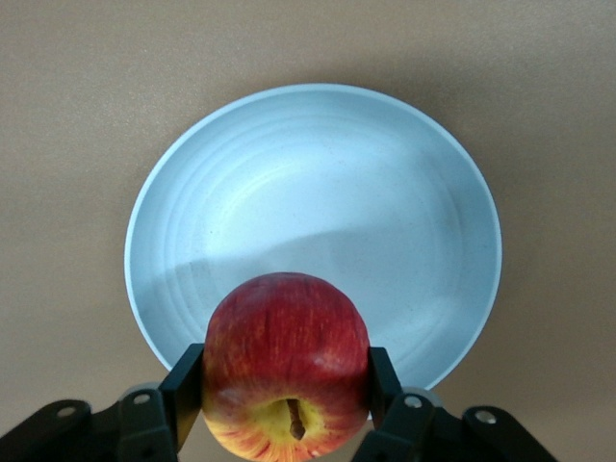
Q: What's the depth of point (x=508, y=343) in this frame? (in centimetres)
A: Depth: 24.9 centimetres.
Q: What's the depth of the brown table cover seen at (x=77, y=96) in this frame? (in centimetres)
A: I'd estimate 18.9 centimetres.
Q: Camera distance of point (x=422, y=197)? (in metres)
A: About 0.206 metres.
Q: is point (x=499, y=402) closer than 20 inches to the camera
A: yes
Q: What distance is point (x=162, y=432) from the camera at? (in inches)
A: I'd estimate 3.5 inches.
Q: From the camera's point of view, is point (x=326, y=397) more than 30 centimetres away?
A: no
